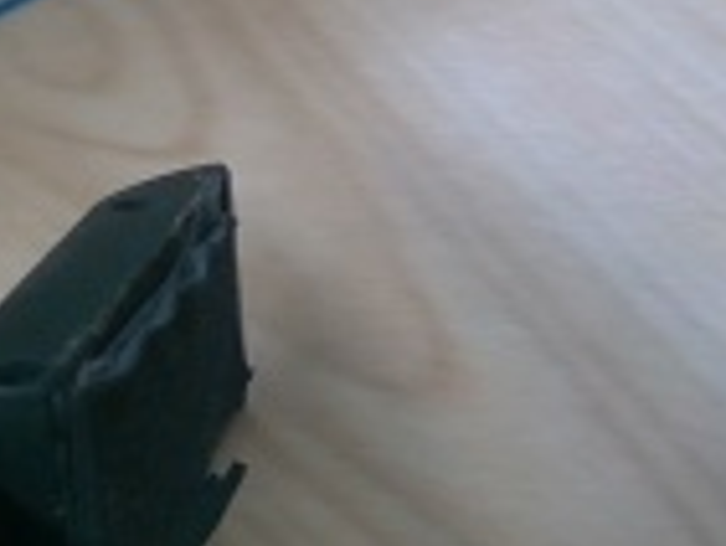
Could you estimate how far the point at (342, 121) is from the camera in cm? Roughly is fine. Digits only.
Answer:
12
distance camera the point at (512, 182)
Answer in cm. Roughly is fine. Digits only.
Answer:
11
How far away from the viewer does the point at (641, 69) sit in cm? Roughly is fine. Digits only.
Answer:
12
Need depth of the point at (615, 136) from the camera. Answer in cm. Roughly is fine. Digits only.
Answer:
12
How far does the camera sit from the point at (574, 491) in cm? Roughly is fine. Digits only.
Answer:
10
